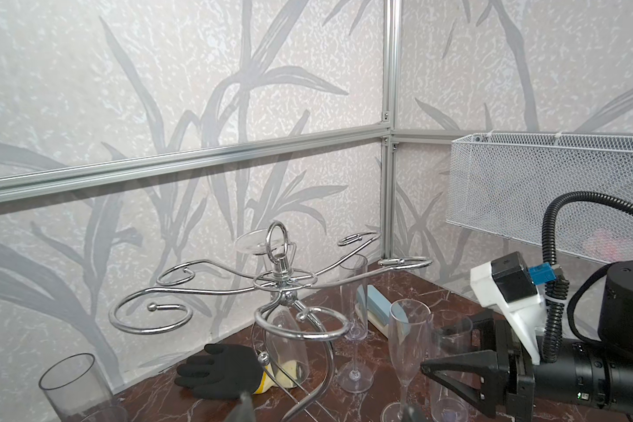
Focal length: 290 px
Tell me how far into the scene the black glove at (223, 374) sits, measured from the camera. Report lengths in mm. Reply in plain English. The black glove at (223, 374) lies at roughly 562 mm from the camera.
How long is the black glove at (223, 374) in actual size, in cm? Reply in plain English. End to end, the black glove at (223, 374) spans about 17.9 cm.
